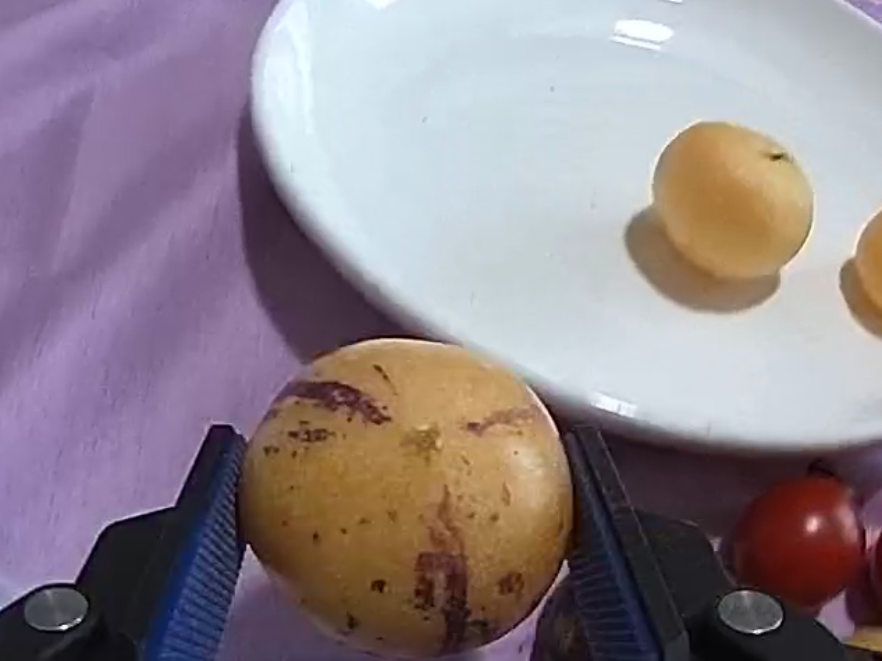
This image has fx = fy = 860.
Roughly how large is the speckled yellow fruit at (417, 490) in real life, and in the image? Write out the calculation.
Real size ~ 4.2 cm
Edges: (295, 602), (529, 390)
Size in the image = sqrt((529 - 295)**2 + (602 - 390)**2) = 316 px
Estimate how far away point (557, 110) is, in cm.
29.6
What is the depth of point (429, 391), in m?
0.107
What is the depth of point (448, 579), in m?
0.097
